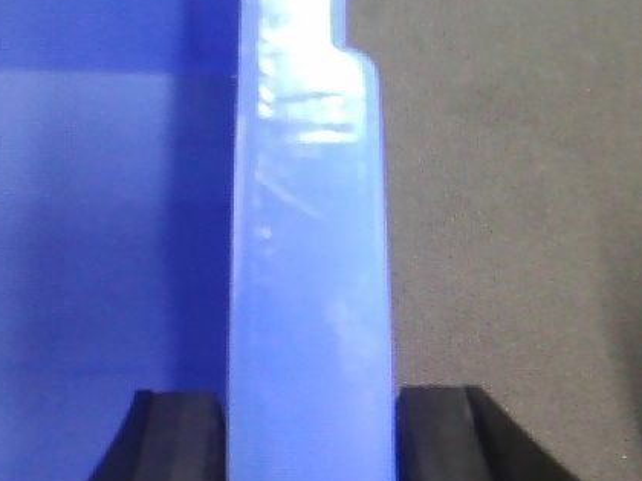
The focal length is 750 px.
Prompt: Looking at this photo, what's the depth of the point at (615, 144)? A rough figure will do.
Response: The point at (615, 144) sits about 49 centimetres away.

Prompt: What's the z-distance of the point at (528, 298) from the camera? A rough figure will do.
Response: Maybe 44 centimetres.

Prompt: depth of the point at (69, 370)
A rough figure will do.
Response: Its depth is about 27 centimetres.

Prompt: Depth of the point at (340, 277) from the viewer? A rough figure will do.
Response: 11 centimetres.

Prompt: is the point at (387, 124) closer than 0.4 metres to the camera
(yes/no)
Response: no

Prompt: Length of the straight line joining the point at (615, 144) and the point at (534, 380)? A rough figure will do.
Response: ~17 centimetres

